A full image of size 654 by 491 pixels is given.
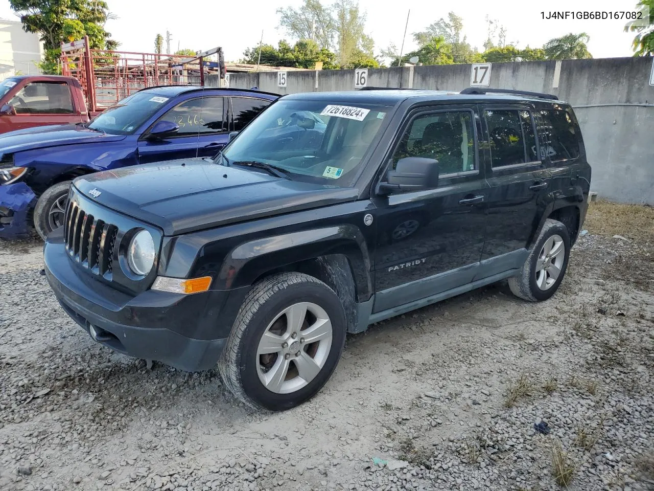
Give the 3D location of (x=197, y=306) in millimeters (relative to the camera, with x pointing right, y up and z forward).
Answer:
(-662, -310, 2730)

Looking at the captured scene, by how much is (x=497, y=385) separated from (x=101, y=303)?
8.47 ft

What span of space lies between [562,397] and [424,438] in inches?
43.3

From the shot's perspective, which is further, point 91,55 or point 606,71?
point 91,55

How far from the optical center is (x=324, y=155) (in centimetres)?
364

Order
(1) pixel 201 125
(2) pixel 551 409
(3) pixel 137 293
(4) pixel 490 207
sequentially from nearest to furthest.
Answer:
(3) pixel 137 293 → (2) pixel 551 409 → (4) pixel 490 207 → (1) pixel 201 125

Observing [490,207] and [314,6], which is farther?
[314,6]

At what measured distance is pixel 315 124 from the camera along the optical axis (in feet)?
13.0

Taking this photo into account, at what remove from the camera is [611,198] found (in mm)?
10539

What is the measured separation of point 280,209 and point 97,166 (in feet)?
12.7

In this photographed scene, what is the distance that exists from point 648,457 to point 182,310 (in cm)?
265

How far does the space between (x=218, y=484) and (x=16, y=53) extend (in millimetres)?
53497

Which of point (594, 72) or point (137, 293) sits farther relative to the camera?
point (594, 72)

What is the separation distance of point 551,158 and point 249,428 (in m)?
3.53

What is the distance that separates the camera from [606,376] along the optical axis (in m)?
3.84

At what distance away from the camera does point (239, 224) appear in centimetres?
287

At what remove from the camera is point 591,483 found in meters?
2.74

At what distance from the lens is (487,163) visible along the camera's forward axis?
415 cm

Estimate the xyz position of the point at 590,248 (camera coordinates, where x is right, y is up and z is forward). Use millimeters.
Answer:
(3496, -44, 7086)

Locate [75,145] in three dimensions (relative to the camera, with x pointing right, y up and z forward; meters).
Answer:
(-2.81, 1.12, 5.98)

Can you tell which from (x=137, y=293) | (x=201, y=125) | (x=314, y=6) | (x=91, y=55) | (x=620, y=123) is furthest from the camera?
(x=314, y=6)

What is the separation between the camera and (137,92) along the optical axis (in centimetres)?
747

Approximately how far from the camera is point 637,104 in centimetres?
994
